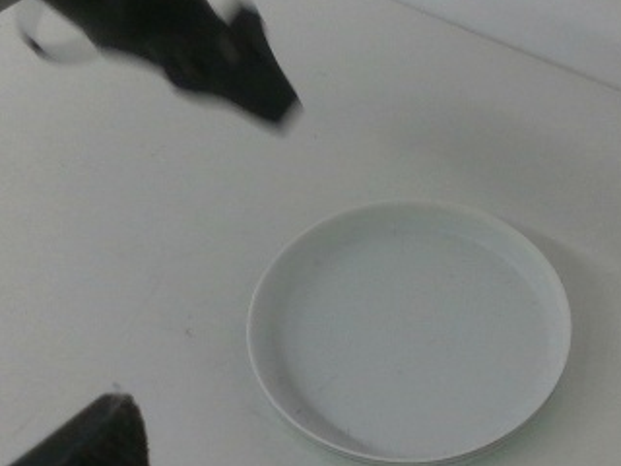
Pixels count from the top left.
Measure the surface at column 361, row 336 to the surface at column 534, row 340, straight line. (Unit: cm)
I'd say 10.3 cm.
Does the surface at column 348, row 179 or the surface at column 534, row 340 sit farther from the camera?
I think the surface at column 348, row 179.
Let me know the depth of the surface at column 361, row 336. (Unit: cm)
52.7 cm.
How far away from the viewer does the surface at column 526, row 404 sit (cm)?
The camera is 48.3 cm from the surface at column 526, row 404.
Please give distance of the surface at column 348, row 179 from the surface at column 513, row 32. (Unit: cm)
~20.4 cm
What's the difference between how far the surface at column 18, row 162 is and how far the surface at column 86, row 350 is from the camera (cm)?
The surface at column 18, row 162 is farther by 12.1 cm.
